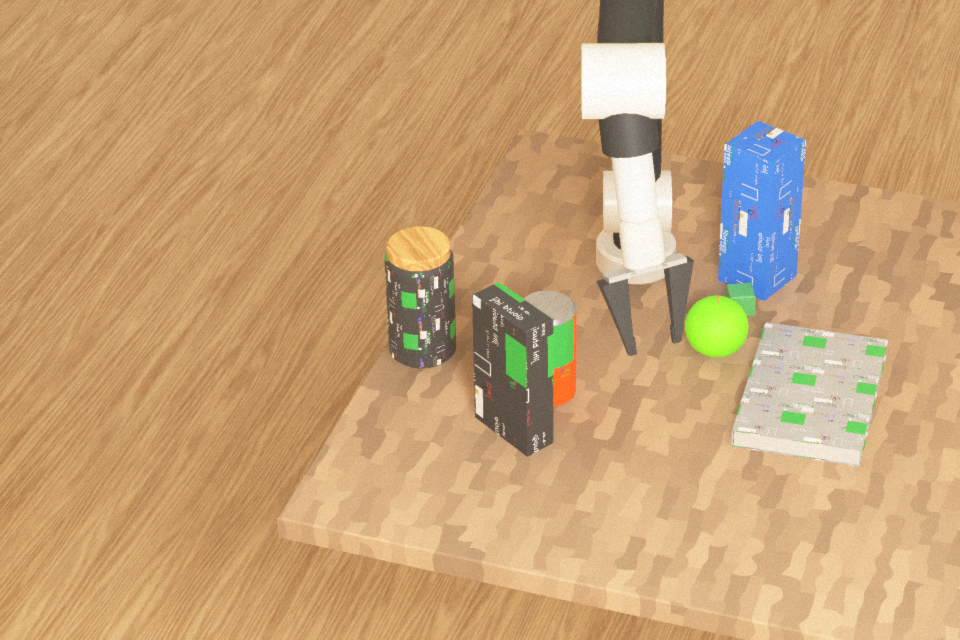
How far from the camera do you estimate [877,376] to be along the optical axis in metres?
2.744

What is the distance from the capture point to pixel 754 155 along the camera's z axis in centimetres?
280.3

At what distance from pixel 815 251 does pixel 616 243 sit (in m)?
0.252

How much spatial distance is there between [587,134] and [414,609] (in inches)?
54.21

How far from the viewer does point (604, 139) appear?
2383mm

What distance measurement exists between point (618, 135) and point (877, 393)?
56.4 centimetres

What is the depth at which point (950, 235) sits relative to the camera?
9.871 feet

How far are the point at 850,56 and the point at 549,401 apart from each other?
2479mm

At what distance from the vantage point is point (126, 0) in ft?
17.075

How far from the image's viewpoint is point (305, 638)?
360.4 centimetres

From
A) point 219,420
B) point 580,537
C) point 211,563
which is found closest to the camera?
point 580,537

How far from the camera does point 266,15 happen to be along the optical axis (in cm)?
514.0

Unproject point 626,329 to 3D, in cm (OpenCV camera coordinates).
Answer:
(14.8, 1.0, 246.1)

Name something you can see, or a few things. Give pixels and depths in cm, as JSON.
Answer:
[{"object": "book", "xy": [810, 394], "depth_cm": 271.9}]

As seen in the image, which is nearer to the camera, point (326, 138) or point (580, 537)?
point (580, 537)

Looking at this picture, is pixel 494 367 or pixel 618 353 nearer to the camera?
pixel 494 367

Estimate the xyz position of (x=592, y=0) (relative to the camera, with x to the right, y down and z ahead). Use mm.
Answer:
(239, -679, 5166)

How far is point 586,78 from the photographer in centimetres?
233.9
